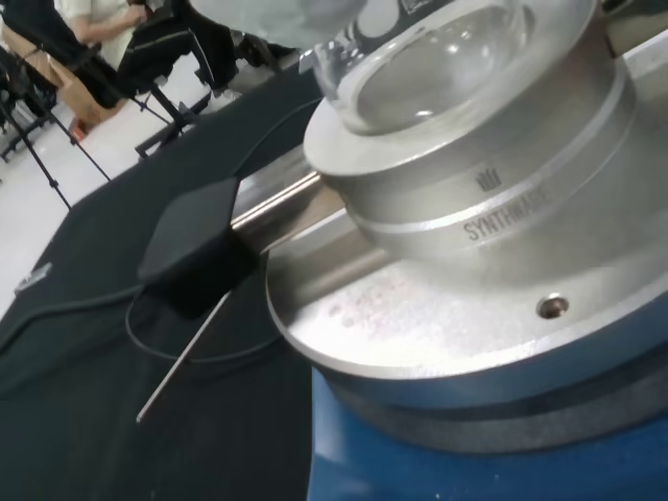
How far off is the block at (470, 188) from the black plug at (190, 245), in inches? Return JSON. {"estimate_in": 3.1}
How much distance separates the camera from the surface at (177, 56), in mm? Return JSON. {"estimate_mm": 3067}
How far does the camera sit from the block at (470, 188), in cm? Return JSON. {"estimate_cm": 13.3}
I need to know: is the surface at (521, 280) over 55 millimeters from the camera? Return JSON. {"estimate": true}
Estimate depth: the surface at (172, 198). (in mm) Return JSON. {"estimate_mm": 584}
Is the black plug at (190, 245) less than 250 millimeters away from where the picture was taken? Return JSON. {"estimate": true}
